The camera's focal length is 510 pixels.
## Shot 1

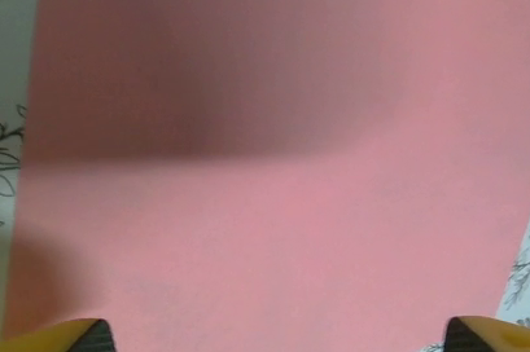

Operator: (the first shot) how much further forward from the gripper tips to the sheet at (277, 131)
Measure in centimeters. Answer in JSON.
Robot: {"estimate_cm": 3.9}
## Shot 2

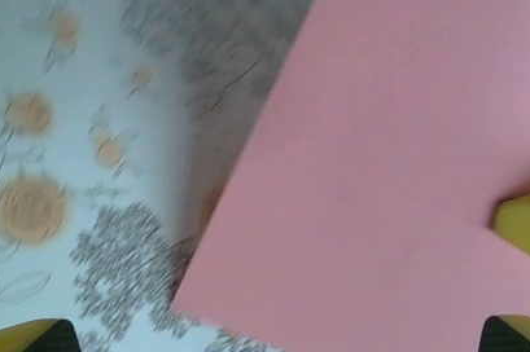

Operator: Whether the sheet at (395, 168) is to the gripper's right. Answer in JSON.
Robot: {"estimate": true}
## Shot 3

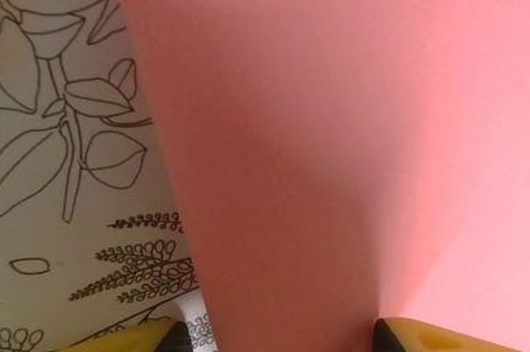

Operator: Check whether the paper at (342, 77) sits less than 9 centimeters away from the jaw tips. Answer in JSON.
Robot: {"estimate": true}
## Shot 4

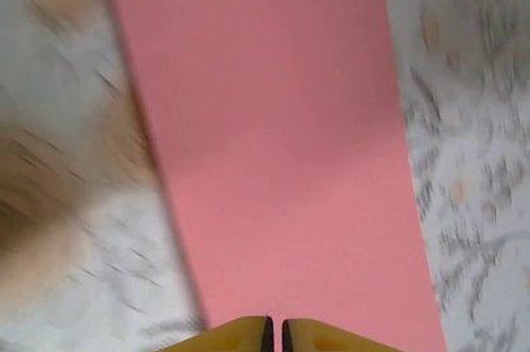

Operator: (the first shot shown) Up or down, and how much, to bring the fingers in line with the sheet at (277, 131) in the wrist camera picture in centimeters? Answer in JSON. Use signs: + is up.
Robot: {"up_cm": 2.6}
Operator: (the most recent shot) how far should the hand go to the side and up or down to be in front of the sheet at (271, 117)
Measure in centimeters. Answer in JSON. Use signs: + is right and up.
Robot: {"right_cm": -0.1, "up_cm": 1.6}
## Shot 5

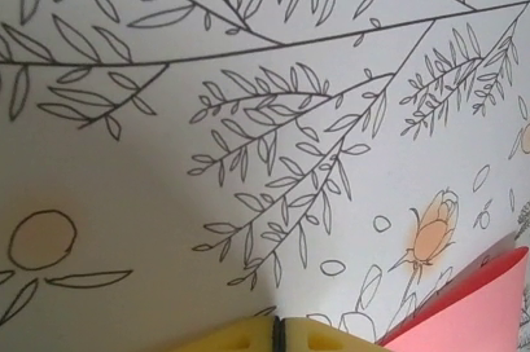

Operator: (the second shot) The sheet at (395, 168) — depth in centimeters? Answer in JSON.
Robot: {"estimate_cm": 20.9}
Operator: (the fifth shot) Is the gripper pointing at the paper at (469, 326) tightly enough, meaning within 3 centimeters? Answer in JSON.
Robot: {"estimate": false}
